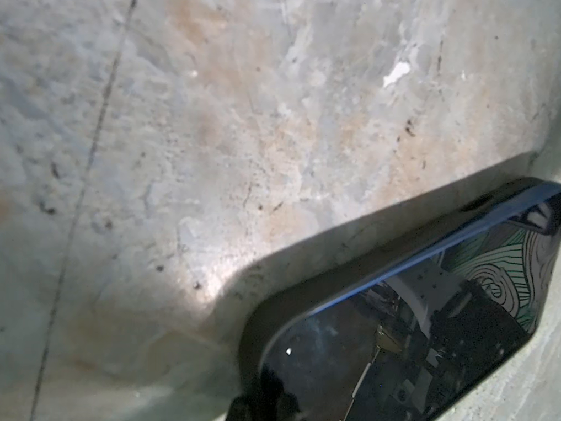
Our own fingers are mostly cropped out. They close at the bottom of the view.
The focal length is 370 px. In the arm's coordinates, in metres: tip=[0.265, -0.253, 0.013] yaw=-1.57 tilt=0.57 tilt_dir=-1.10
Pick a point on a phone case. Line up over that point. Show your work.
Phone case: pixel (313, 295)
Spot straight below the gripper: (242, 392)
Offset right in the image ≈ 0.017 m
Offset up in the image ≈ 0.026 m
Image right, in the arm's axes = (cos(yaw), sin(yaw)) = (cos(-1.57), sin(-1.57)) = (0.001, -1.000)
Image up, in the arm's axes = (-sin(yaw), cos(yaw)) = (1.000, 0.001)
Move = offset right × image right + offset up × image up = 0.017 × (0.001, -1.000) + 0.026 × (1.000, 0.001) = (0.026, -0.017) m
New position = tip + move = (0.265, -0.253) + (0.026, -0.017) = (0.291, -0.270) m
Distance to move = √(0.026² + (-0.017)²) = 0.031 m
Lined up to begin with (within 0.02 m)? 0.031 ≥ 0.02, so no
